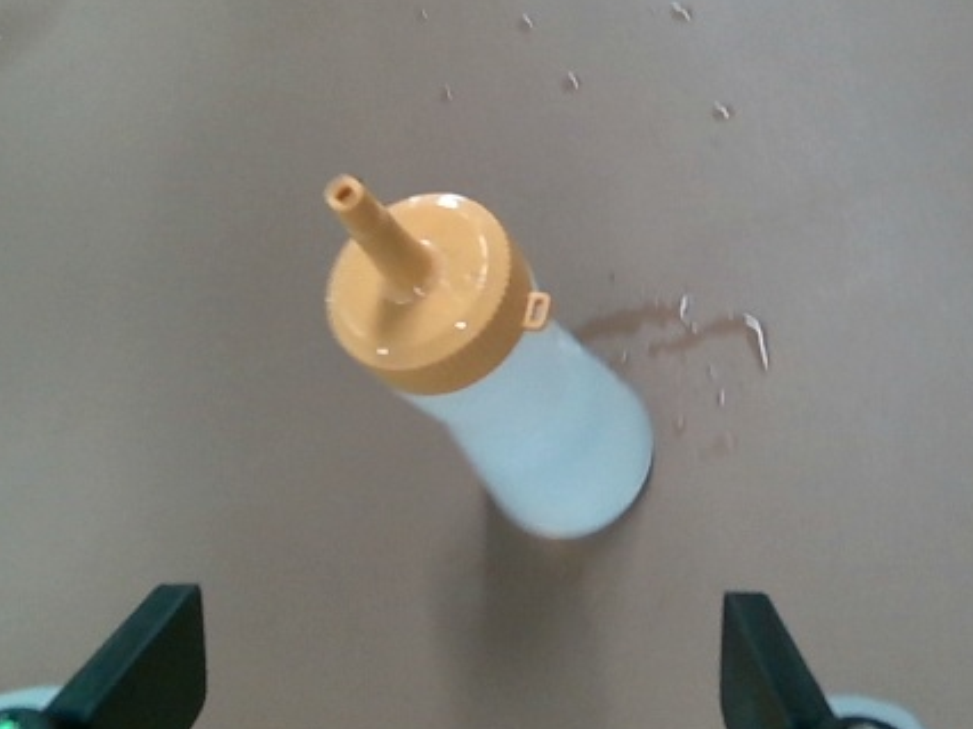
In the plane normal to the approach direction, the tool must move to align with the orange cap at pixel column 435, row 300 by 12 mm left and 49 mm up.
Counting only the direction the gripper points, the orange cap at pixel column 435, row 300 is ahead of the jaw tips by 63 mm.
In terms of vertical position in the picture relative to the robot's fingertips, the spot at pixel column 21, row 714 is further down.
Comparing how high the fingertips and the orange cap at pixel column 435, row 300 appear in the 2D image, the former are lower.
